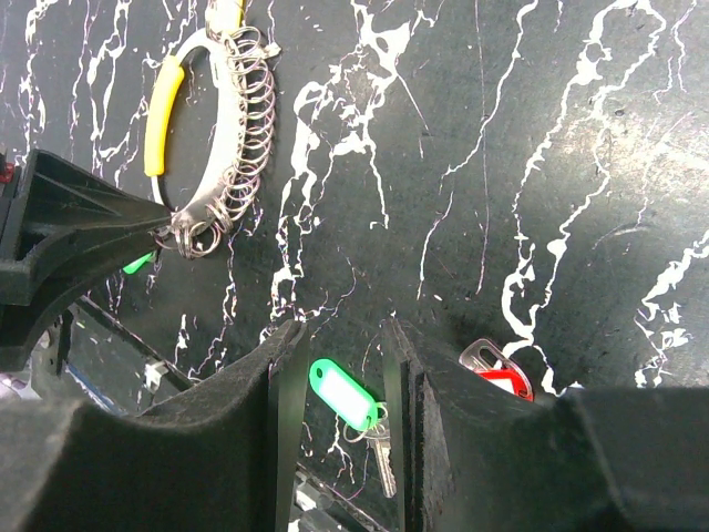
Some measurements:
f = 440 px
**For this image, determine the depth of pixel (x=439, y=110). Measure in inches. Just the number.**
7.8

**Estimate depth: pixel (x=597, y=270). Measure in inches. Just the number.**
6.8

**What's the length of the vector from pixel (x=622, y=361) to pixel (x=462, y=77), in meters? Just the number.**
0.136

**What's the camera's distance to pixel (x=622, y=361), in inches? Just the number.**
6.7

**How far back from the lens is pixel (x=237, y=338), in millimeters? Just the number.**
282

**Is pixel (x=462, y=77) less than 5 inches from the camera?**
nope

